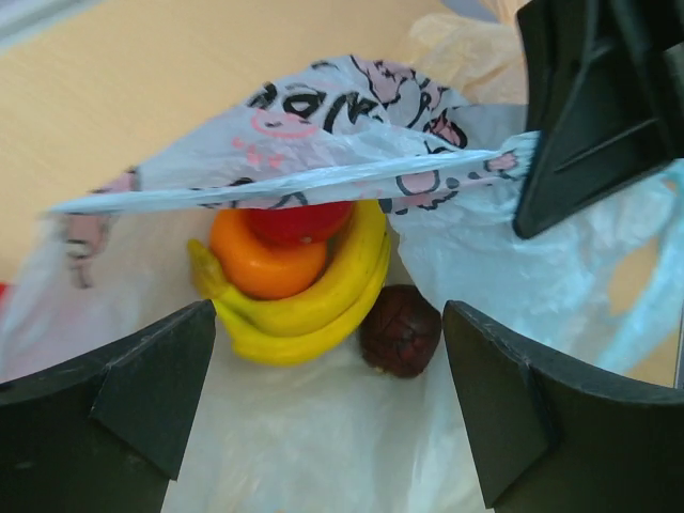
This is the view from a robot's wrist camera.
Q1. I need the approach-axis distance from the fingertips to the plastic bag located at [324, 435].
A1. 1.3 centimetres.

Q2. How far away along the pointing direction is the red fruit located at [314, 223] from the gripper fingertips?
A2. 10.3 centimetres.

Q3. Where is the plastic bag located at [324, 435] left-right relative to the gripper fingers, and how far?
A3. Left by 0.9 centimetres.

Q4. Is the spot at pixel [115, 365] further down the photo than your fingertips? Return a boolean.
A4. True.

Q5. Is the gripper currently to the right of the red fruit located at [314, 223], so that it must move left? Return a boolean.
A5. True

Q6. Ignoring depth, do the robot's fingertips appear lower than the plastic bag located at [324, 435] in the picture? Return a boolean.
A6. False.

